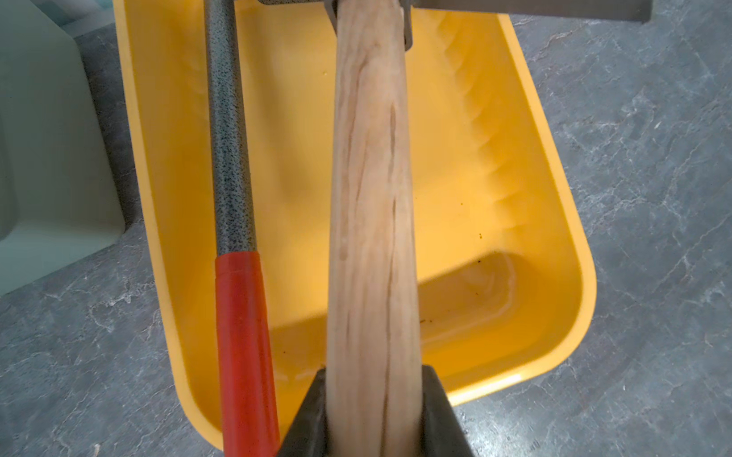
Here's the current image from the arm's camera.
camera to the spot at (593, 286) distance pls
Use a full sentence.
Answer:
From the lens, the spot at (593, 286) is about 0.172 metres away.
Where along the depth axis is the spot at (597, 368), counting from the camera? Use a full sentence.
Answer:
The camera's distance to the spot at (597, 368) comes out to 0.233 metres.
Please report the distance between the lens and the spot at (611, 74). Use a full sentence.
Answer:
The spot at (611, 74) appears at a camera distance of 0.261 metres.
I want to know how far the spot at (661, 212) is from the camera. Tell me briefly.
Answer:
The depth of the spot at (661, 212) is 0.245 metres.
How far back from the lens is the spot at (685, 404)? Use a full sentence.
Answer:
In this image, the depth of the spot at (685, 404) is roughly 0.227 metres.
